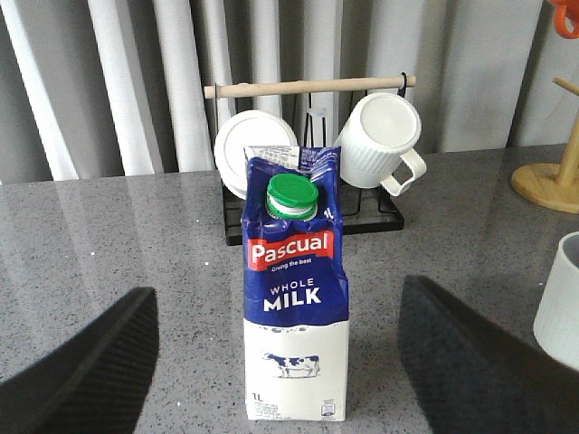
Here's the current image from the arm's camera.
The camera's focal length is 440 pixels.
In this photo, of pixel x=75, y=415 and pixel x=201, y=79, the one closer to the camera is pixel x=75, y=415.
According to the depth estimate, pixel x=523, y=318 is 42.6 cm from the camera.
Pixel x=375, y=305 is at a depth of 44.3 cm.
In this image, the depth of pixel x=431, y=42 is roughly 66.7 cm.
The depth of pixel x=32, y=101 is 62.0 cm.
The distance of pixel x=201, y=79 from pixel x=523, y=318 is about 49.3 cm.
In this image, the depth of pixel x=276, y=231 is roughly 25.5 cm.
